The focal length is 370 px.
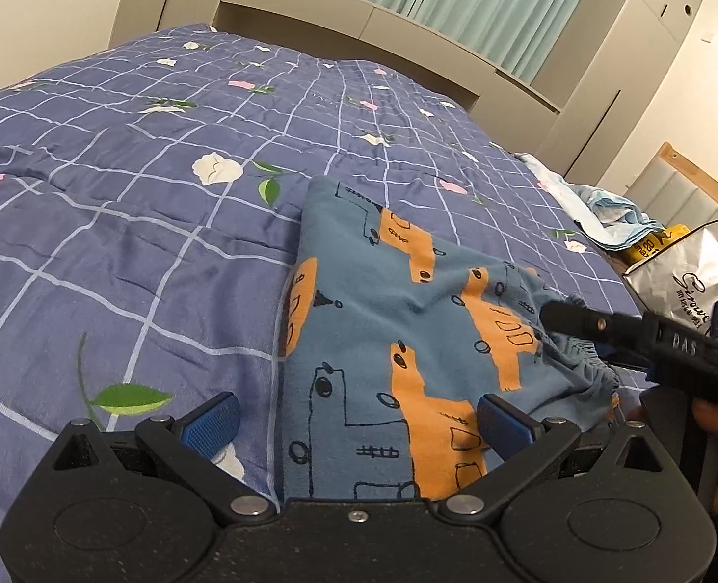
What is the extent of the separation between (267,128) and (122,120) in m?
0.16

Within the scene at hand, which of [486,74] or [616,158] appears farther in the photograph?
[616,158]

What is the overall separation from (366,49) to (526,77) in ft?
3.68

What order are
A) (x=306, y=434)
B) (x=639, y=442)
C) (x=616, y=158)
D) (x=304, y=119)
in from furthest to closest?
(x=616, y=158) > (x=304, y=119) > (x=306, y=434) > (x=639, y=442)

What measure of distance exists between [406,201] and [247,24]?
5.768 ft

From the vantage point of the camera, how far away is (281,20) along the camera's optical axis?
1.42m

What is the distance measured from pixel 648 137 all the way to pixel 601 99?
0.39 meters

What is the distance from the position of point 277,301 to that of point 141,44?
2.566 ft

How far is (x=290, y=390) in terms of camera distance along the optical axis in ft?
0.43

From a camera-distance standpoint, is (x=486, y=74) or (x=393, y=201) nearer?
(x=393, y=201)

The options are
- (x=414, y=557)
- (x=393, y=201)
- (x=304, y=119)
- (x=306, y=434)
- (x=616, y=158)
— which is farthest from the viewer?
(x=616, y=158)

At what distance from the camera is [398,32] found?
1.40 meters

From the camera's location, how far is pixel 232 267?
0.19 m

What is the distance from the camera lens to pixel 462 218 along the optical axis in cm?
35.2

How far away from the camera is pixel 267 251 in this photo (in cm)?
21.4

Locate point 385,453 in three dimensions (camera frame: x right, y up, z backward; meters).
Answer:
(0.009, -0.057, -0.120)

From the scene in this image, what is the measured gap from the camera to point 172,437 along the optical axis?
78mm

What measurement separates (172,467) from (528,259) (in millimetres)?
368

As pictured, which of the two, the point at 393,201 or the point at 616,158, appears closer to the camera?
the point at 393,201

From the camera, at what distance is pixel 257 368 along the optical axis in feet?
0.50

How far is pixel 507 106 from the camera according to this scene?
1.66 meters

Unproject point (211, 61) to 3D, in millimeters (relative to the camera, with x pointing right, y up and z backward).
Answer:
(-277, 440, -558)

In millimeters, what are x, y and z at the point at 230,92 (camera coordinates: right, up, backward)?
(-175, 276, -431)
